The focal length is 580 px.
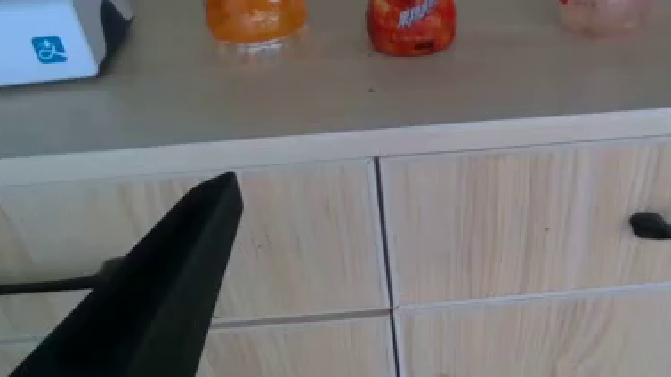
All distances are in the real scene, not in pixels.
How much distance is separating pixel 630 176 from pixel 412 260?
152 mm

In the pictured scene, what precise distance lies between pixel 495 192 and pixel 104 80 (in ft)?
0.88

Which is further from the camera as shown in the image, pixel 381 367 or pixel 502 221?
pixel 381 367

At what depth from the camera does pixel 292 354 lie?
0.45m

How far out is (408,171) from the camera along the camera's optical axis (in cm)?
34.0

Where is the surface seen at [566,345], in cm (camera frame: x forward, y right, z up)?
(46.2, 19.5, -13.3)

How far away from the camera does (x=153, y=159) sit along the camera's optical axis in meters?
0.34

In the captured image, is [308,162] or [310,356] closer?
[308,162]

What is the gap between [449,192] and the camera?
35.1 centimetres

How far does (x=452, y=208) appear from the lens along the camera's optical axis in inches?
14.18

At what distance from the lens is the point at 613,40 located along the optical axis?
0.39 m

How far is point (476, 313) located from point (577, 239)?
3.90 inches

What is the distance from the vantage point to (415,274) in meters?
0.40

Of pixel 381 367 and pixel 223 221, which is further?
pixel 381 367

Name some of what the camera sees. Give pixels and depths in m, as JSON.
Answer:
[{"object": "white barcode scanner", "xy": [16, 13], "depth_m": 0.390}]

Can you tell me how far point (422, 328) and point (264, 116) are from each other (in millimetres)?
201

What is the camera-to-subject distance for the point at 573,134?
325 millimetres

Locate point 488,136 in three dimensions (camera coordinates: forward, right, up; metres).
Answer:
(0.328, 0.089, 0.030)
